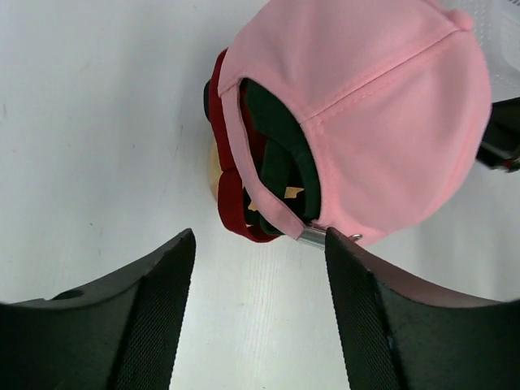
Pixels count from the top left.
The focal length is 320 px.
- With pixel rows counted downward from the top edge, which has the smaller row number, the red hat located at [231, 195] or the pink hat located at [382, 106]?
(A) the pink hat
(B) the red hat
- (A) the pink hat
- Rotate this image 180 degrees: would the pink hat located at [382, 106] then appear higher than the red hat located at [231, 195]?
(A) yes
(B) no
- (B) no
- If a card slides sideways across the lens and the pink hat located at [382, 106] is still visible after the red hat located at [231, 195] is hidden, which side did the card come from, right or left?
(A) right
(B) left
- (B) left
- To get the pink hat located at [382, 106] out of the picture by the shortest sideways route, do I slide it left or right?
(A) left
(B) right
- (B) right
